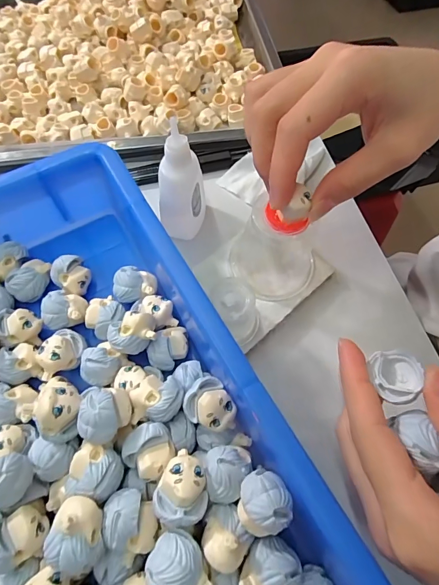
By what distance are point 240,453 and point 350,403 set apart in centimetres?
6.3

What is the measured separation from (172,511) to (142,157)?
0.841 ft

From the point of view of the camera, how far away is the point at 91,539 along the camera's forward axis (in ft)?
0.560

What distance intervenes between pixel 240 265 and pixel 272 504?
14.6 centimetres

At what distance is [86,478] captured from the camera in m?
0.181

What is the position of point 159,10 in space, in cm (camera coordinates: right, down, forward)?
(-6.5, -30.6, 37.0)

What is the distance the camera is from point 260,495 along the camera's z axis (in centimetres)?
17.3

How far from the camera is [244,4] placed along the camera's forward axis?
39.4 cm

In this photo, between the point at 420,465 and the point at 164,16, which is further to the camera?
the point at 164,16

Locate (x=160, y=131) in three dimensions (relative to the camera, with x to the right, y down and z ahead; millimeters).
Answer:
(-51, -142, 309)

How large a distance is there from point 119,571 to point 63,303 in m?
0.139

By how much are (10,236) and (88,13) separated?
0.255 m

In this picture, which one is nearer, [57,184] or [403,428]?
[403,428]

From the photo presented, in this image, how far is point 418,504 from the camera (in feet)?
0.486

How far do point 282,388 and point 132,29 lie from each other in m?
0.356

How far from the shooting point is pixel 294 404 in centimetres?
23.9

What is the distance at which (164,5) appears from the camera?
0.370 m

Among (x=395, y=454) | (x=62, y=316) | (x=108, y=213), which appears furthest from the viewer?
(x=108, y=213)

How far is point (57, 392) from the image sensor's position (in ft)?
0.628

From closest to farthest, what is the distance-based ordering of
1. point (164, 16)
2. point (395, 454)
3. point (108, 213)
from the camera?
1. point (395, 454)
2. point (108, 213)
3. point (164, 16)

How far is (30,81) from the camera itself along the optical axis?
0.327 meters

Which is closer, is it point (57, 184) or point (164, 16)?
point (57, 184)

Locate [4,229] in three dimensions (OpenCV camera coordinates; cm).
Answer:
(-14.7, -4.5, 25.2)
